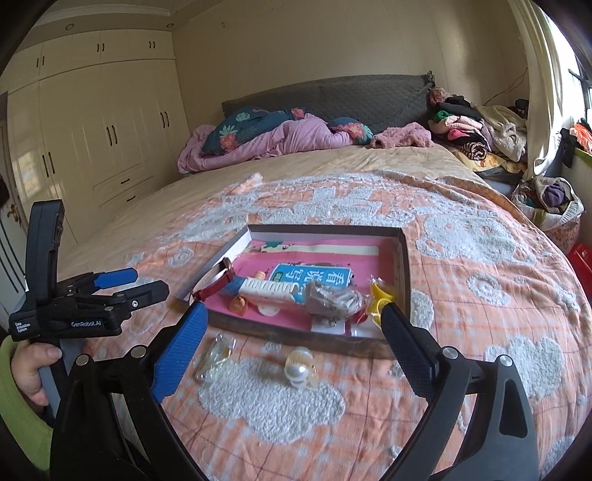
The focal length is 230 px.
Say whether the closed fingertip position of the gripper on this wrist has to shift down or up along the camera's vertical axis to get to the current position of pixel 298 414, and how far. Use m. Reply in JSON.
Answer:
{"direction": "down", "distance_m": 0.131}

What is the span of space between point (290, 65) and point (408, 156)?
1711mm

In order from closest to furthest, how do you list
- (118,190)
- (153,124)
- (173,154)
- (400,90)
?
(400,90) → (118,190) → (153,124) → (173,154)

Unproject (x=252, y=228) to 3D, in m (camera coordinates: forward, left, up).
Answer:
(0.464, 0.085, 0.029)

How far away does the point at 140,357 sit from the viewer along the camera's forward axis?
0.06 metres

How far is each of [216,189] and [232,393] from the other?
939 millimetres

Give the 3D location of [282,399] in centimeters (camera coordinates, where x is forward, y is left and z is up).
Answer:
(19.3, 1.2, -16.1)

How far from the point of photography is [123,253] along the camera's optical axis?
0.57 meters

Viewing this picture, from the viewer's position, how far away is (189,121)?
2.48 metres

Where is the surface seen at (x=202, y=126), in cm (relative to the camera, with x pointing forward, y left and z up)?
(165.2, 78.3, 99.8)

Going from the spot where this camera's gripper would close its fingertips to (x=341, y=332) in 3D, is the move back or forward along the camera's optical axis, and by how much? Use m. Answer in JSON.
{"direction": "forward", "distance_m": 0.109}

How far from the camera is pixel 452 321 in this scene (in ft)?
0.70

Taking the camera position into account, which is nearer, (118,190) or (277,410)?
(277,410)

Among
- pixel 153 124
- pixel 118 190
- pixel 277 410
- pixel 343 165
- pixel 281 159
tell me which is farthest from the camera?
pixel 153 124

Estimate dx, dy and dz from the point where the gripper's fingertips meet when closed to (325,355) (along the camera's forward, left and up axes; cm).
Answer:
(10.1, -3.3, -8.9)

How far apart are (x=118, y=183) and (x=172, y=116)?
114.4 centimetres

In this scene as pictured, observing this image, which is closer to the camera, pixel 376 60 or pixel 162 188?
pixel 162 188

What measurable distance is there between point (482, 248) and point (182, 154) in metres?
1.94

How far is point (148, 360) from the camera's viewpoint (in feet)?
0.21

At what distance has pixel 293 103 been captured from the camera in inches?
73.93

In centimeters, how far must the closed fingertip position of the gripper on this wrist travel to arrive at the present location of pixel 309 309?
13.7

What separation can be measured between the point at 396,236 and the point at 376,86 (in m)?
1.90

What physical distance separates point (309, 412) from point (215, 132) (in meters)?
1.69

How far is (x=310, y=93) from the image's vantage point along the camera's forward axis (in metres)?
1.79

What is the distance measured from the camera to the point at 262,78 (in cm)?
196.1

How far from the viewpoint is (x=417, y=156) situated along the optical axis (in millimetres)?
988

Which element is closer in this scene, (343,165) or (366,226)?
(366,226)
